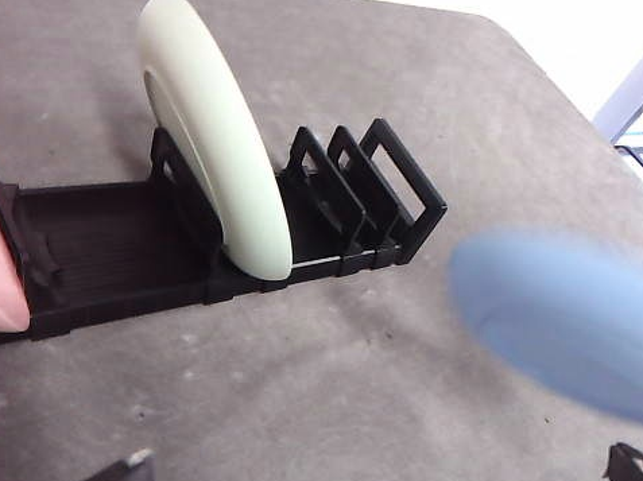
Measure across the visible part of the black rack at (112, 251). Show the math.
Actual size: about 12.8 cm
Edge pixels: (162, 130), (198, 303)
Size in the image = sqrt((198 - 162)^2 + (303 - 130)^2) = 177 px
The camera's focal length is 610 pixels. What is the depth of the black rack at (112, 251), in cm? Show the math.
Depth = focal length * actual size / size in the image = 610 * 12.8 / 177 = 44.1 cm
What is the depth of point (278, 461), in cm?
41.8
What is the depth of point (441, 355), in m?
0.55
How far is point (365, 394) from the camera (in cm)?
48.7
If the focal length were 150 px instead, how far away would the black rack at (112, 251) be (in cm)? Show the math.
Depth = focal length * actual size / size in the image = 150 * 12.8 / 177 = 10.8 cm
